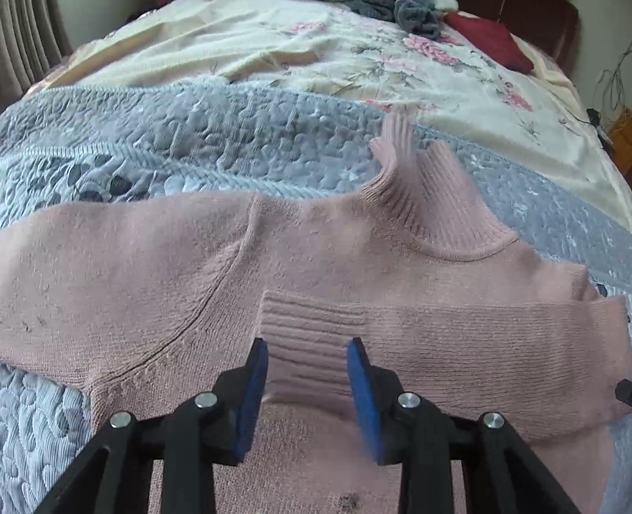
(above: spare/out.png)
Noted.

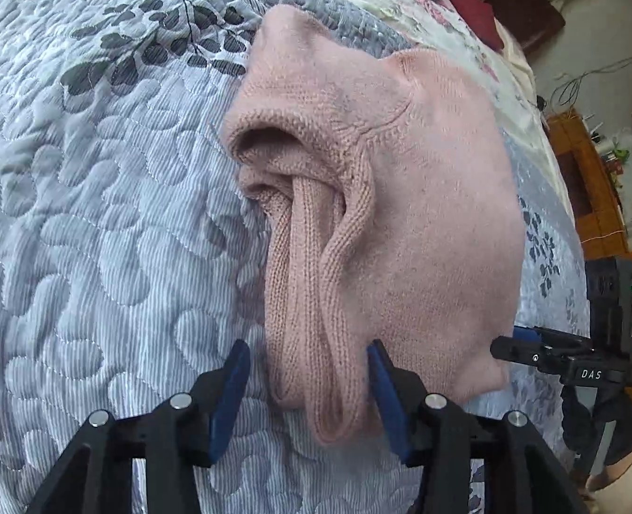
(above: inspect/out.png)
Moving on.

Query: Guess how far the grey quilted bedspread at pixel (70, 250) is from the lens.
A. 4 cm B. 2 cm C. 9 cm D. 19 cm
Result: C
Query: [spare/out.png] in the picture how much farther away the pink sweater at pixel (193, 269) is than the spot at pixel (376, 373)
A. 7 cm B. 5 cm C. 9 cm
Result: C
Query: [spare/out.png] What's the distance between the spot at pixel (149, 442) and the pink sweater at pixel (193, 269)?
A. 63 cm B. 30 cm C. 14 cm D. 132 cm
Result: C
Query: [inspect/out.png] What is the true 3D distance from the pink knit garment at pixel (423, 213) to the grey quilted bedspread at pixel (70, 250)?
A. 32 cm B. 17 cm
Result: B
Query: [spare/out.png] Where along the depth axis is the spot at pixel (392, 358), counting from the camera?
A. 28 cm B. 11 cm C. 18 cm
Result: C
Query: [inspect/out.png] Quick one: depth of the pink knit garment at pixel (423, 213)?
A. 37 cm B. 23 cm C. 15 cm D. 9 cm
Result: C
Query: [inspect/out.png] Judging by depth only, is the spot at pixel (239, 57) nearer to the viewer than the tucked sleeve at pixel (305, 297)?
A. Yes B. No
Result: B
